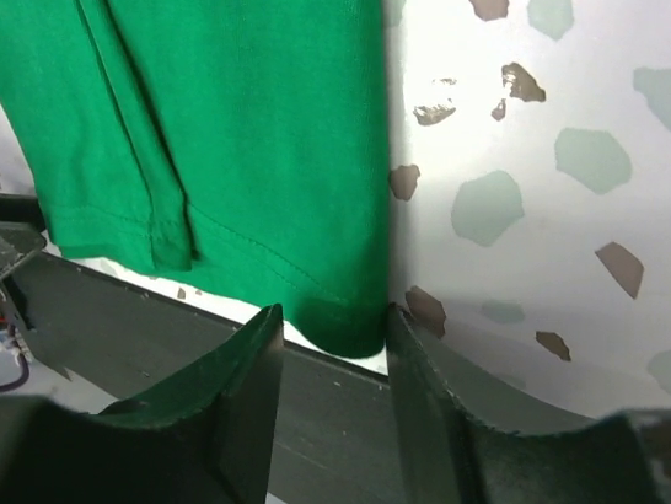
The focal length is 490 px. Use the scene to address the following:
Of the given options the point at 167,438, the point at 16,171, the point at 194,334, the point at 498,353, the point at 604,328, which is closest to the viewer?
the point at 167,438

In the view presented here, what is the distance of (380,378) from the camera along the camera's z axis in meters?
0.169

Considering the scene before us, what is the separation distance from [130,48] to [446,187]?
0.109 meters

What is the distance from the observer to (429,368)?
93 mm

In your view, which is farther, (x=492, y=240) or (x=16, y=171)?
(x=16, y=171)

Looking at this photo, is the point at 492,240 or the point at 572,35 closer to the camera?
the point at 572,35

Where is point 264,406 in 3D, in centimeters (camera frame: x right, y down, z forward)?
(-1.6, 3.4, 10.8)

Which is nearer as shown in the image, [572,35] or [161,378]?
[572,35]

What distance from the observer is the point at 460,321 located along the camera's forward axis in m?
0.136

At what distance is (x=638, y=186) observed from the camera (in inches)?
3.70

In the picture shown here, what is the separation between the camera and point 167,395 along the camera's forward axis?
0.080 metres

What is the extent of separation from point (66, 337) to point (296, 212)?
0.281 meters

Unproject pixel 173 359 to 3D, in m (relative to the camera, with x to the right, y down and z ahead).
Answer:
(-0.085, 0.057, 0.254)

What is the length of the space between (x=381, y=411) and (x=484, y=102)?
0.375 feet

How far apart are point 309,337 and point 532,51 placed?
10.7 cm

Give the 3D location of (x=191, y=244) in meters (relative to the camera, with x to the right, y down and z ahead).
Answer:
(-0.056, -0.003, 0.187)

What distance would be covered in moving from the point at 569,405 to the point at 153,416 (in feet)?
0.358

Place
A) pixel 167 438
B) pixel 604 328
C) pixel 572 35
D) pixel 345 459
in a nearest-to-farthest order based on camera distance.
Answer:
pixel 167 438
pixel 572 35
pixel 604 328
pixel 345 459

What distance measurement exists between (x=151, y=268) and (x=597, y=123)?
0.170m

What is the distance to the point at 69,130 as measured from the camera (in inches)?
7.55

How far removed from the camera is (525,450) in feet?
0.144

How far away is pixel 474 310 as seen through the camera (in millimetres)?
131

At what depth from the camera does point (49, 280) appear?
12.45 inches
